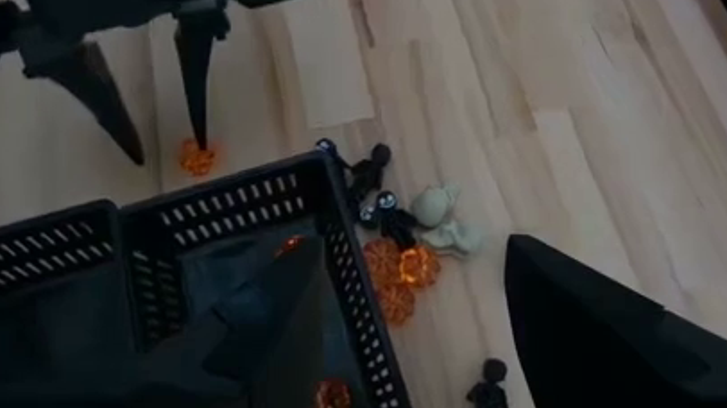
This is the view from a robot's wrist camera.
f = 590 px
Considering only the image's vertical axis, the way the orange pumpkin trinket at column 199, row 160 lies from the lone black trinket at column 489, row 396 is up.
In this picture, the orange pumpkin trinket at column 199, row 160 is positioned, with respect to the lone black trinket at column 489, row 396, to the left.
